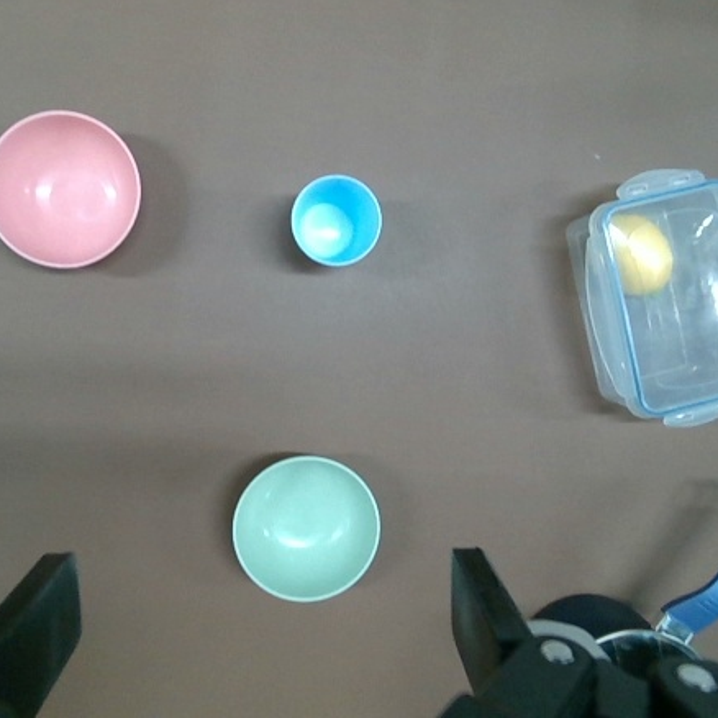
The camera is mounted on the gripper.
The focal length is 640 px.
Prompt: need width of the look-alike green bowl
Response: 14.2 cm

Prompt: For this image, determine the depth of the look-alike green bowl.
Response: 62.5 cm

